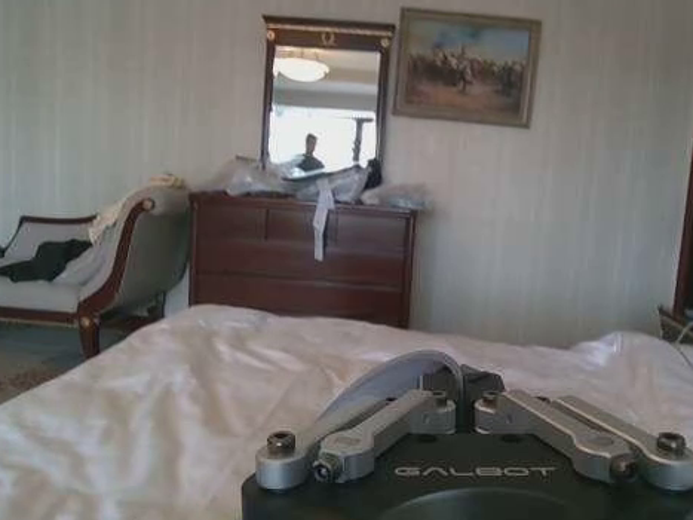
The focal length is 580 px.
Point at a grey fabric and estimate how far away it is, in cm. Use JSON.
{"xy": [33, 234], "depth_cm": 337.5}
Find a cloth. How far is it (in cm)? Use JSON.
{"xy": [52, 256], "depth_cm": 307.1}
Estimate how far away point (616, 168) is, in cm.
343.6
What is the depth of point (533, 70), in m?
3.38
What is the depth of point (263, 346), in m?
1.31
